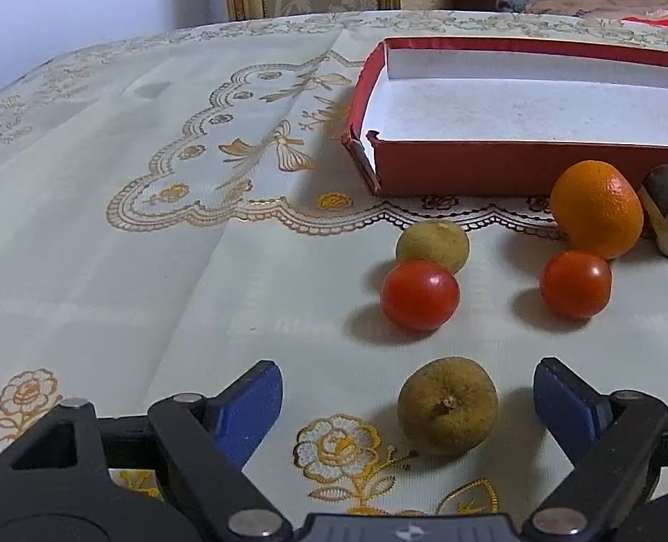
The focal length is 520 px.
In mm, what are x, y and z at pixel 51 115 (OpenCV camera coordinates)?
(-284, -146, 442)

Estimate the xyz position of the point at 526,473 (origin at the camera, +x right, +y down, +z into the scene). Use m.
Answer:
(0.054, 0.059, 0.135)

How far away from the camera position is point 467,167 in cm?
23.5

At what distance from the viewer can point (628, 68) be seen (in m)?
0.360

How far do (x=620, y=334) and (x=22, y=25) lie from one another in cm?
98.6

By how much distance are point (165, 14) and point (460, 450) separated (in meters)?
1.001

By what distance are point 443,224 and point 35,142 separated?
37.3 centimetres

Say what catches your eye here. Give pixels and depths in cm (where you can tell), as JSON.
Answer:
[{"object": "brown round fruit", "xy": [449, 412], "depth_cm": 13.4}, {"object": "empty red box", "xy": [553, 173]}]

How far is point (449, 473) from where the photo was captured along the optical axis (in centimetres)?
13.9

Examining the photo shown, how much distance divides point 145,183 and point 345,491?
0.233 metres

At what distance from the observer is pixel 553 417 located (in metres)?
0.119

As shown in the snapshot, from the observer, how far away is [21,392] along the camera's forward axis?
6.84 inches

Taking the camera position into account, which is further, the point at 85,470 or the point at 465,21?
the point at 465,21

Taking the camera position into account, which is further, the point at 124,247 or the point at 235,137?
the point at 235,137

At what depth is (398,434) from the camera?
15.2cm

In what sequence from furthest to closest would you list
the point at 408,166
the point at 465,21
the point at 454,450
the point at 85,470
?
1. the point at 465,21
2. the point at 408,166
3. the point at 454,450
4. the point at 85,470

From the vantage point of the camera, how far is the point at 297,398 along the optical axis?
16.7 cm

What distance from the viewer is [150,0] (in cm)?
85.7
